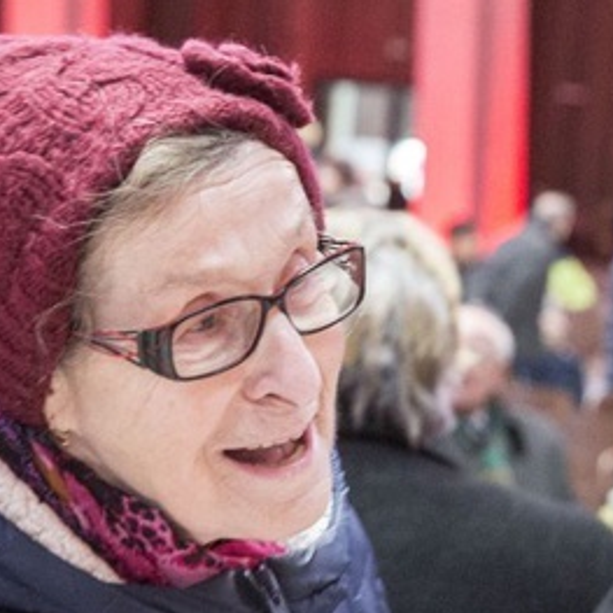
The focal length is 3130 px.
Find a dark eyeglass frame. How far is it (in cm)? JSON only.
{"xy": [164, 334], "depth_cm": 153.3}
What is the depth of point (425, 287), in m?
2.285
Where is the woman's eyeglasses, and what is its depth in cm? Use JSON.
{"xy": [245, 320], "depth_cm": 155.9}
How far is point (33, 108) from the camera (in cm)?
149.7
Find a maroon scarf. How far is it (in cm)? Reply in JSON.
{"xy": [113, 511], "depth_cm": 155.2}
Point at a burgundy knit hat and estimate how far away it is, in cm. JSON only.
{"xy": [40, 175], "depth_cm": 148.5}
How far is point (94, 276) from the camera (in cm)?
151.7
